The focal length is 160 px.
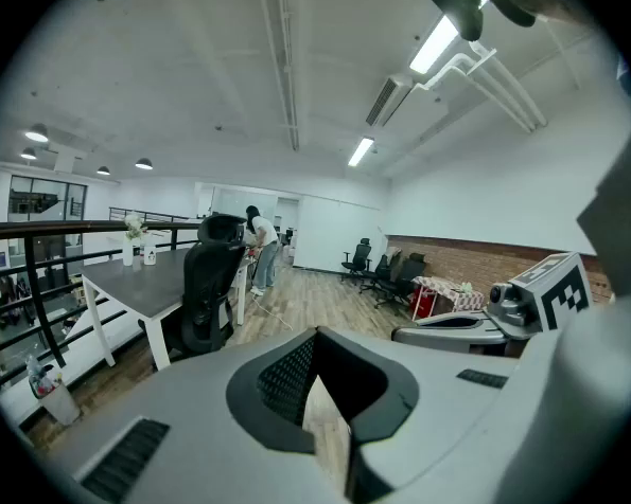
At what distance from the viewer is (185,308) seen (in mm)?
642

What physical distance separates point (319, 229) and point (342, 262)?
1107 mm

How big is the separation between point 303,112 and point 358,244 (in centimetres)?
337.7

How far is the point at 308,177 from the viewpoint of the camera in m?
3.942

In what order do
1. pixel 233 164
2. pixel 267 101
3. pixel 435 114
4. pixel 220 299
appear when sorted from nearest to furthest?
pixel 220 299
pixel 435 114
pixel 267 101
pixel 233 164

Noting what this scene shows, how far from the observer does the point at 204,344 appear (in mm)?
724

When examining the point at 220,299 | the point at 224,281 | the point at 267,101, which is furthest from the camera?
the point at 267,101

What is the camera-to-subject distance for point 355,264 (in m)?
3.925

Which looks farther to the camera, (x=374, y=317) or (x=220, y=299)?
(x=374, y=317)

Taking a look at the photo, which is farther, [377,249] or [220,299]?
[377,249]

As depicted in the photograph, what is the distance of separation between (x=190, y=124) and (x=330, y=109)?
336.2 cm

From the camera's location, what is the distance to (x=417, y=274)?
8.103 feet

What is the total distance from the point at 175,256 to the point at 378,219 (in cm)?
441.8

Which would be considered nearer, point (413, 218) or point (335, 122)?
point (335, 122)

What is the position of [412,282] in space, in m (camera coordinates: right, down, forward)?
(1.611, 0.518, 2.417)

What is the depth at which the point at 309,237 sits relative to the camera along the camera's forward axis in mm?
4329

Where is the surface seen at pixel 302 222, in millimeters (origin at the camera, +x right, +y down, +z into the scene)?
(-347, -791, 4263)

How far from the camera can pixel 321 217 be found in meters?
4.233

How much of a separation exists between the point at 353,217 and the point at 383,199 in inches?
40.21

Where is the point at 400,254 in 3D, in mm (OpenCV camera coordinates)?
(1969, 72, 3451)

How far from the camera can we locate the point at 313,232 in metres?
4.304

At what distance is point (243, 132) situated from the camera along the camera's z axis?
3261mm

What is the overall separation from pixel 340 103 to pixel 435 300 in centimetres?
362.4
